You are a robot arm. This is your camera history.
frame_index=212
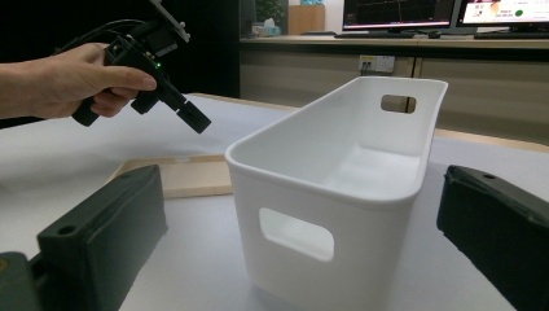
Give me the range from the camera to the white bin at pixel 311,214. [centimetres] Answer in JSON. {"estimate_cm": 12.6}
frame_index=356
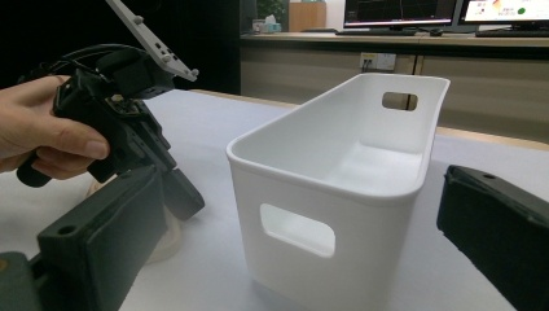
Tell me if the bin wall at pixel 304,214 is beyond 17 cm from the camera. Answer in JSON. {"estimate": false}
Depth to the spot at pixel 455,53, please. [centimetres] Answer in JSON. {"estimate_cm": 96.9}
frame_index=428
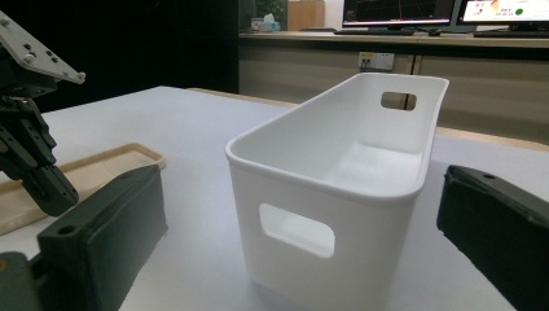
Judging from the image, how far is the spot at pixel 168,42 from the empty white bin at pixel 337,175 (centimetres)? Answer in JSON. {"estimate_cm": 157.4}
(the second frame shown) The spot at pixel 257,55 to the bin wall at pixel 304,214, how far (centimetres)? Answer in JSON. {"estimate_cm": 179.7}
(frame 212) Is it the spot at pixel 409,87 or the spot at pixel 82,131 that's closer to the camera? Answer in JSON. {"estimate": "spot at pixel 409,87"}
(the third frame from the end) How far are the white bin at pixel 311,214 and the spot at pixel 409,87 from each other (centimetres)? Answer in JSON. {"estimate_cm": 27.1}
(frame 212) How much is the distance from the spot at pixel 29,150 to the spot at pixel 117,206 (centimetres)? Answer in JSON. {"estimate_cm": 47.5}
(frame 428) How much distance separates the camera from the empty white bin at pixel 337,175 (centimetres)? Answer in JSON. {"estimate_cm": 30.7}
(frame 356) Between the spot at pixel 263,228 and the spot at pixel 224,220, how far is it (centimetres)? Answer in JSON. {"estimate_cm": 10.3}
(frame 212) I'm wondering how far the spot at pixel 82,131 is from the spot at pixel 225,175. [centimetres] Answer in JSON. {"estimate_cm": 31.9}
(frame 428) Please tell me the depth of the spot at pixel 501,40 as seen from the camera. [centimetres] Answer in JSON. {"estimate_cm": 107.1}
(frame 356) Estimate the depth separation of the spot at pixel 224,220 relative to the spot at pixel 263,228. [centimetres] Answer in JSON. {"estimate_cm": 9.4}
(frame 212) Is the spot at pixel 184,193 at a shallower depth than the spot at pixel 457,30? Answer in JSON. {"estimate": true}
